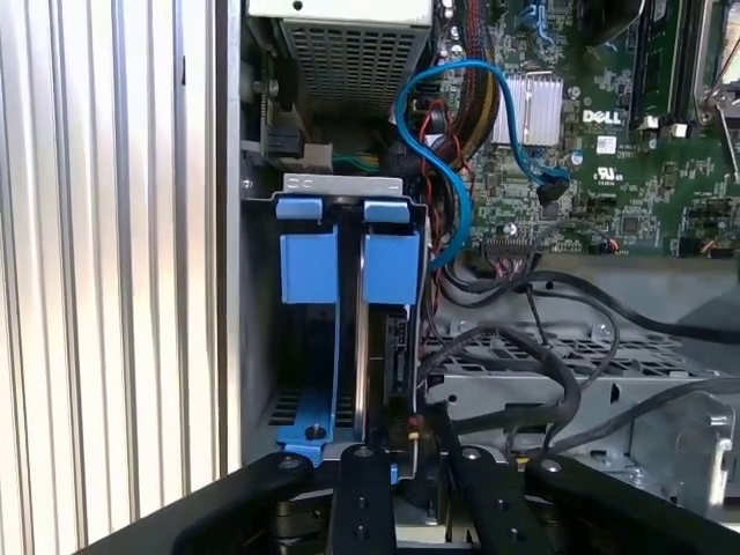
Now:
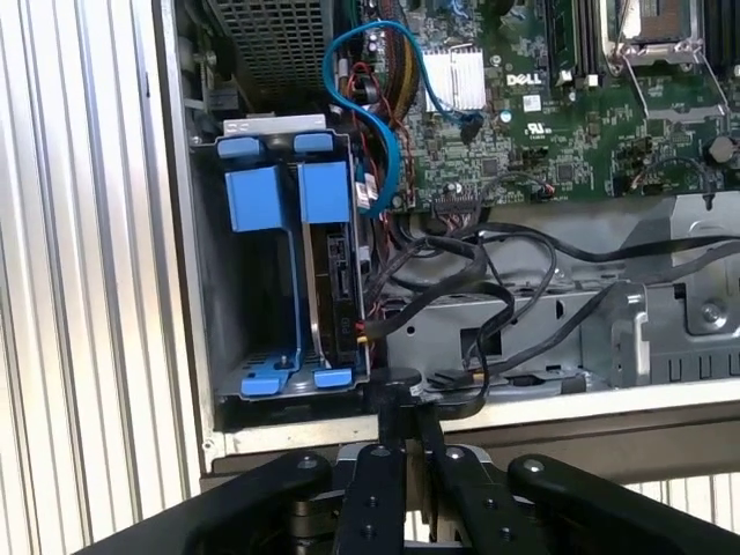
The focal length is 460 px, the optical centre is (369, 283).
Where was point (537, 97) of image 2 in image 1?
[613, 139]
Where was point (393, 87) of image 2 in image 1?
[466, 123]
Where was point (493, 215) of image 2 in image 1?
[544, 260]
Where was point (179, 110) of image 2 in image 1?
[236, 161]
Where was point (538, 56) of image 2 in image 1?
[621, 92]
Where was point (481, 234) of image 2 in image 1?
[533, 286]
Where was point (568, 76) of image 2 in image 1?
[654, 123]
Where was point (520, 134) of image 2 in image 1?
[589, 178]
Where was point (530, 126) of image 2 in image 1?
[600, 170]
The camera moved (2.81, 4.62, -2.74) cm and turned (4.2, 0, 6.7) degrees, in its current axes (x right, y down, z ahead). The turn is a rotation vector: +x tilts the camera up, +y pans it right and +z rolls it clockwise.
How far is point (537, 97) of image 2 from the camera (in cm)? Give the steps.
Same point in image 1: (613, 139)
Lens distortion: small
Without the rotation = (613, 139) rotated by (-4.2, 0, -6.7) degrees = (592, 149)
Parallax in x = 592 − 537 = 55 px
Pixels from centre = 592 − 369 = 223 px
Depth = (focal length × move right − pixels from centre × move ahead) / parallax = (460 × 2.81 − 223 × (-2.74)) / 55 = (1292.6 − (-611.02)) / 55 = 1903.62 / 55 = 34.6 cm
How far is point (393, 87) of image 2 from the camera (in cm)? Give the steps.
Same point in image 1: (466, 123)
Lens distortion: small
Without the rotation = (466, 123) rotated by (-4.2, 0, -6.7) degrees = (447, 150)
Parallax in y = 150 − 87 = 63 px
Pixels from centre = 150 − 283 = -133 px
Depth = (focal length × move down − pixels from centre × move ahead) / parallax = (460 × 4.62 − (-133) × (-2.74)) / 63 = (2125.2 − 364.42) / 63 = 1760.78 / 63 = 27.9 cm
